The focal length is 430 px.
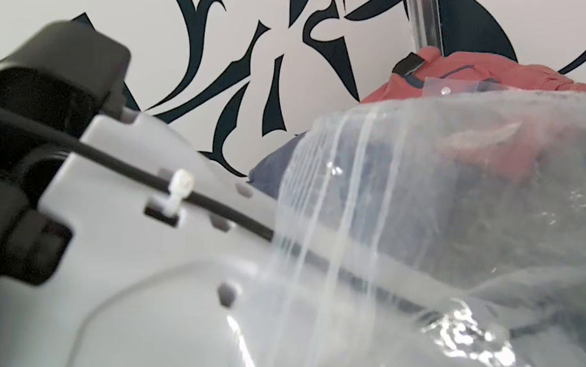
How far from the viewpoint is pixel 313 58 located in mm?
665

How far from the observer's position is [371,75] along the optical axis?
2.372 ft

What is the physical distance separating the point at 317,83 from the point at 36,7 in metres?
0.389

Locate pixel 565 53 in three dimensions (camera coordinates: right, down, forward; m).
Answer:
(0.344, -0.152, 0.574)

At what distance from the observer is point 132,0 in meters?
0.526

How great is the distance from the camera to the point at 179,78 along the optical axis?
585 mm

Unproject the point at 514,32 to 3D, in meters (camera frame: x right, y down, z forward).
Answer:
(0.301, -0.190, 0.616)

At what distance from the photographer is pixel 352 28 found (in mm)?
674

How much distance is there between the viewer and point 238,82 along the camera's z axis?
626mm

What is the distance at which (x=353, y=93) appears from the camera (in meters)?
0.723

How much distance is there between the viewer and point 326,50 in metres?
0.670
